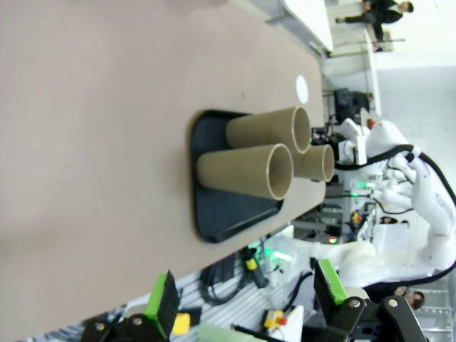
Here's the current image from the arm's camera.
- how wide would u say the cup at <258, 171> is
Use millimetres. No need to be exact.
- 72 mm
